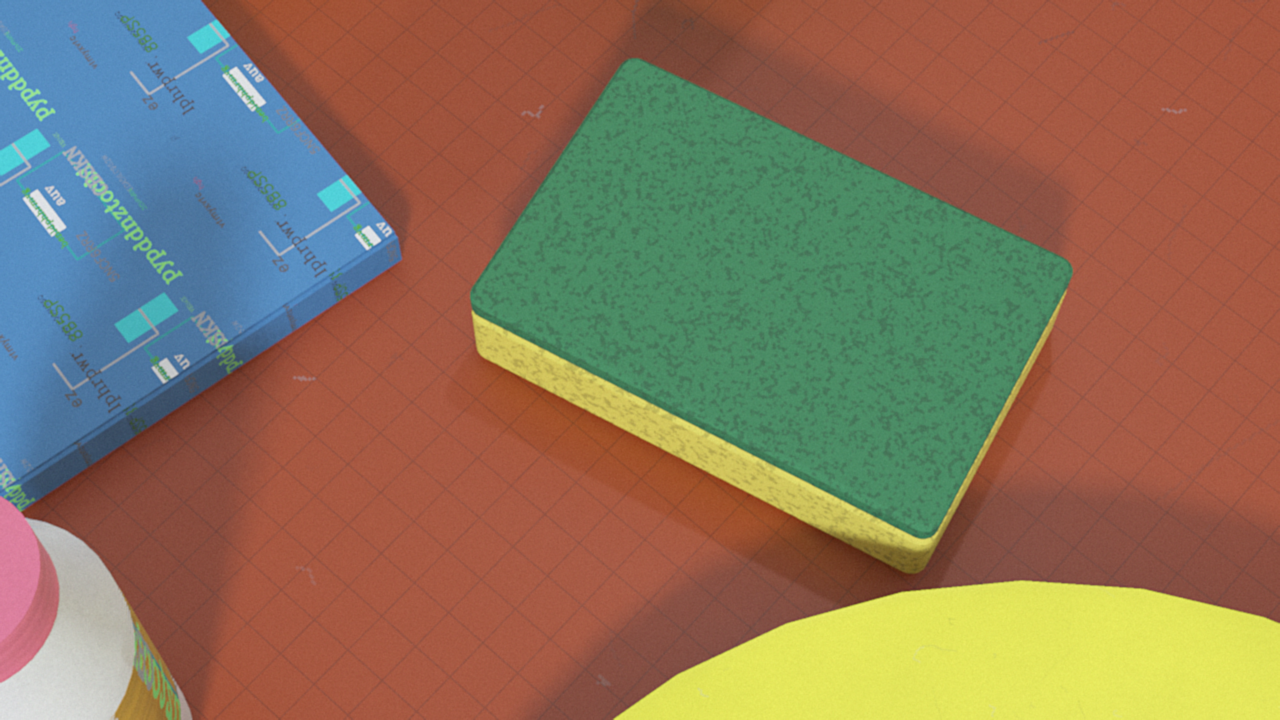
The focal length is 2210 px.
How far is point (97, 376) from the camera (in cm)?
44.8
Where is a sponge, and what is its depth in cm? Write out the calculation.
Position in the image: (770, 311)
Edges: (539, 187), (1000, 423)
Apparent size = √((1000 - 539)² + (423 - 187)²) = 518 px
Physical size ≈ 10.4 cm
Depth = focal length · physical size / apparent size = 2210 · 10.4 / 518 = 44.4 cm
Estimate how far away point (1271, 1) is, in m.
0.502
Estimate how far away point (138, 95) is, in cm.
47.7
